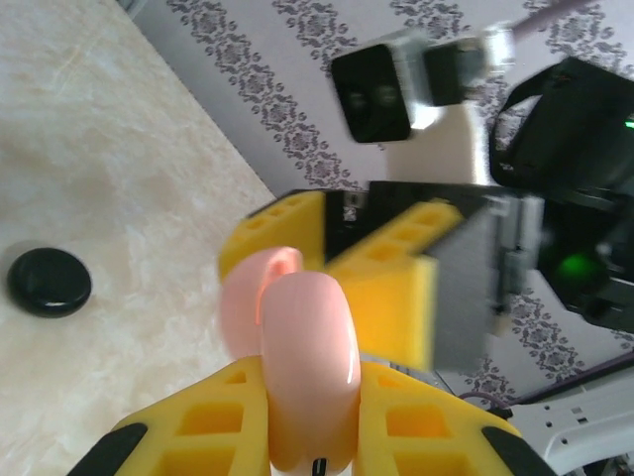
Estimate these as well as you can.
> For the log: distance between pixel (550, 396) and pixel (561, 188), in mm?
693
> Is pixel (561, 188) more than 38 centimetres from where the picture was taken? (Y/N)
N
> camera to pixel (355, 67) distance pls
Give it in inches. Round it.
7
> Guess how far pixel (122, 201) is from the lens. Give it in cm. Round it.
36
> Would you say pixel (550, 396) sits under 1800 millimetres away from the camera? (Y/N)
Y
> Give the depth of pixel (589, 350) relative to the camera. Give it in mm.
695
